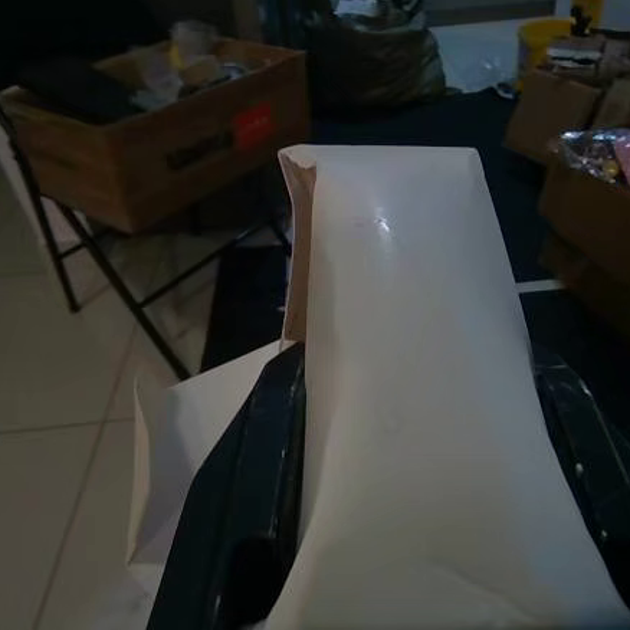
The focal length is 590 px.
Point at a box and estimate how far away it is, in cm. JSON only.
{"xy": [140, 169], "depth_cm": 87.5}
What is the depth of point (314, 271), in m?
0.089
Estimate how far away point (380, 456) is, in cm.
6.5
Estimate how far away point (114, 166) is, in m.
0.841
